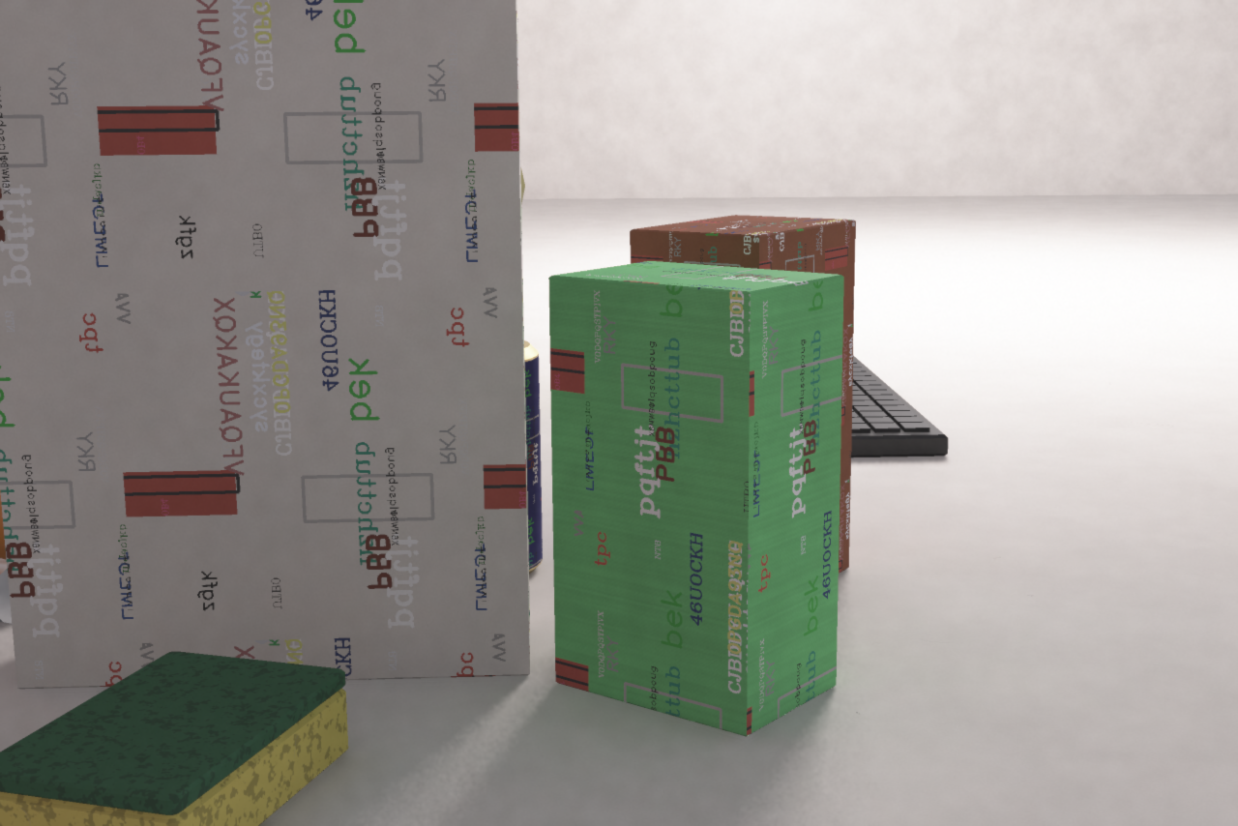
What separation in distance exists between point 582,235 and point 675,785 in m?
2.083

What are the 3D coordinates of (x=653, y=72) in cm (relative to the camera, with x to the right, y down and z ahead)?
(7.3, -72.1, 339.8)

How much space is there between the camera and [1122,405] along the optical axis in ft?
3.831

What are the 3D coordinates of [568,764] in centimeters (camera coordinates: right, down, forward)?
(-1.8, 12.1, 55.4)

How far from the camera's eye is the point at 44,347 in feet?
1.978

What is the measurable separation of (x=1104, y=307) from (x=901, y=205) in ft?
4.965

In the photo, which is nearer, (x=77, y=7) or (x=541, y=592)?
(x=77, y=7)

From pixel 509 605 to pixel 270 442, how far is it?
0.369 ft

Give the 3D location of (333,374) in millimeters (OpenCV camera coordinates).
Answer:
(-109, -15, 611)

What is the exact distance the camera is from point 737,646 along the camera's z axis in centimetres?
57.2

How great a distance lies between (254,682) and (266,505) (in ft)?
0.298

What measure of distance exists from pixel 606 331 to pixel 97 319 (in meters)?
0.192

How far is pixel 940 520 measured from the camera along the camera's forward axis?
0.862 meters

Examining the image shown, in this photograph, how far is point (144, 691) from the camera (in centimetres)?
54.2

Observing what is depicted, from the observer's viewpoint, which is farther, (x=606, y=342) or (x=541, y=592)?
(x=541, y=592)

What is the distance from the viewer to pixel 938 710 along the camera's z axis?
0.600m

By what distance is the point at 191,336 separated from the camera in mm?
605

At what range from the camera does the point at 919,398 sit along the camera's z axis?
1203 millimetres

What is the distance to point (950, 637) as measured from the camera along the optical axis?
2.226 ft

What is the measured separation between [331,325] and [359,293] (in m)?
0.016
